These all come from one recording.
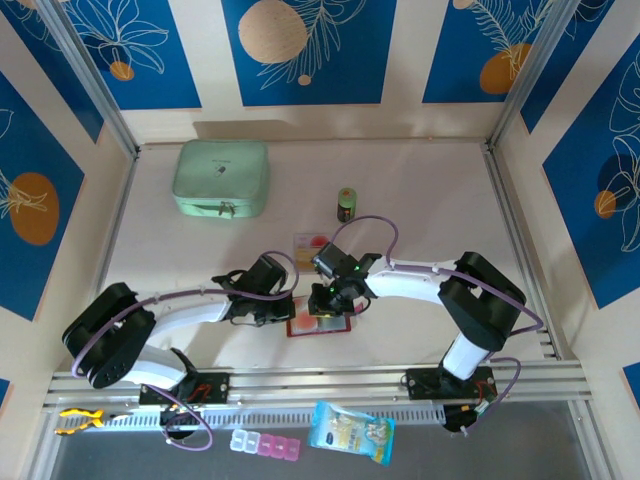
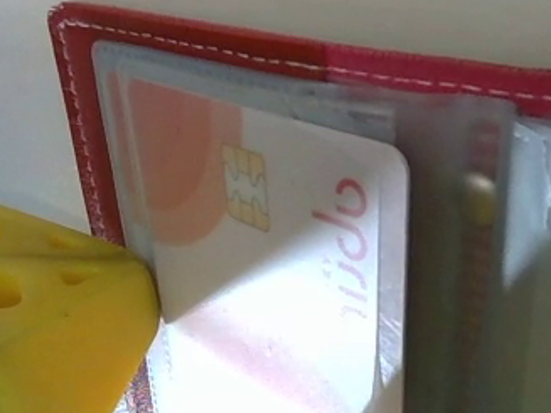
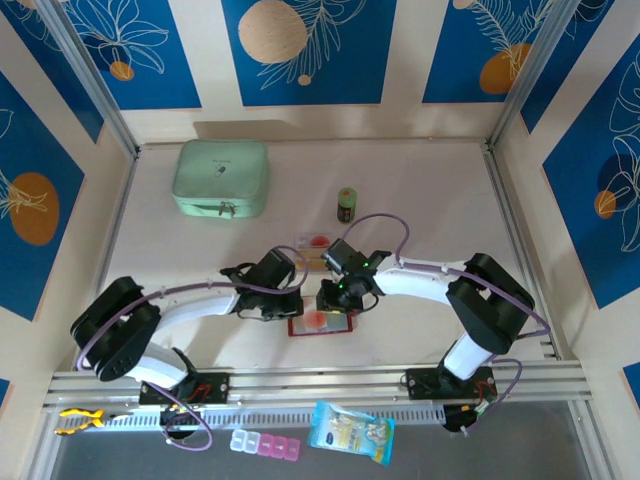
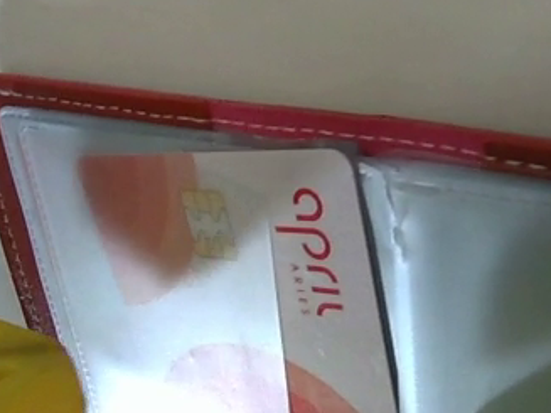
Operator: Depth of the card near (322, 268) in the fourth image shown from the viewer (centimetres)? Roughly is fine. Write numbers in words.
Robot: Ten centimetres.
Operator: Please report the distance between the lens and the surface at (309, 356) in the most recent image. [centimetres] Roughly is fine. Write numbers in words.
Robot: Ten centimetres.
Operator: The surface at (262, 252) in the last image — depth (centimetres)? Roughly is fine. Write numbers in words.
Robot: Ten centimetres.
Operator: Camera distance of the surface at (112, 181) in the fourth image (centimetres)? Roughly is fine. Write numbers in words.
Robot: Twelve centimetres.
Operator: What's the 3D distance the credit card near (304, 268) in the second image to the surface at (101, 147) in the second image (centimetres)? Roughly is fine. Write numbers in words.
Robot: Five centimetres.
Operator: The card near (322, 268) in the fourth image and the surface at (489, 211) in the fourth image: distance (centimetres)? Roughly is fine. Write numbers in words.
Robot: Three centimetres.
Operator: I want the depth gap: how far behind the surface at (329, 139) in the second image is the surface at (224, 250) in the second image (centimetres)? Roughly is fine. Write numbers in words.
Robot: Two centimetres.
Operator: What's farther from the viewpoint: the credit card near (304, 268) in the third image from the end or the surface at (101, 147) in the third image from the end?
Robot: The surface at (101, 147) in the third image from the end.
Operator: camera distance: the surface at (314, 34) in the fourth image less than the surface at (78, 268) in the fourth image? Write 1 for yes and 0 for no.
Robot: 1
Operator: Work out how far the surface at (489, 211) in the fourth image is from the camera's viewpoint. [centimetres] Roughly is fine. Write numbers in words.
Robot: Eight centimetres.
